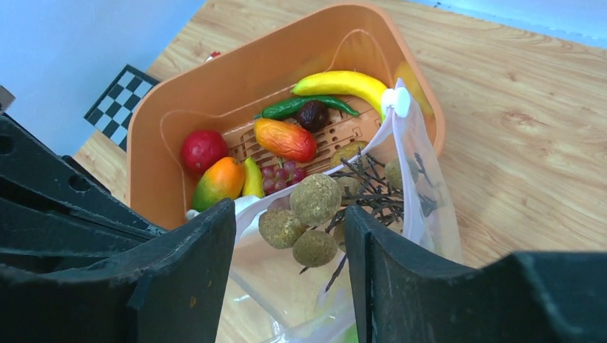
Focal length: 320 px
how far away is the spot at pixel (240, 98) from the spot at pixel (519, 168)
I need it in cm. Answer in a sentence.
The distance from the spot at pixel (519, 168) to the spot at pixel (240, 98) is 42.2 centimeters.
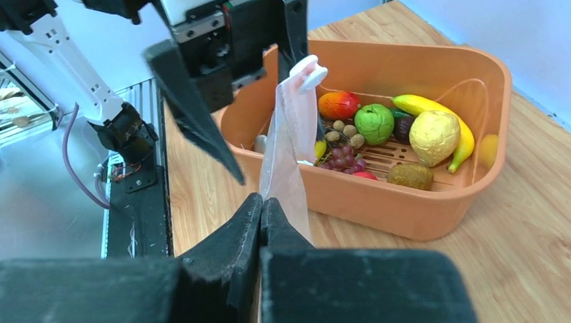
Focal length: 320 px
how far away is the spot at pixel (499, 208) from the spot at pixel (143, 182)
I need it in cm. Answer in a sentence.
The distance from the spot at pixel (143, 182) to the spot at pixel (499, 208) is 65.0 centimeters.
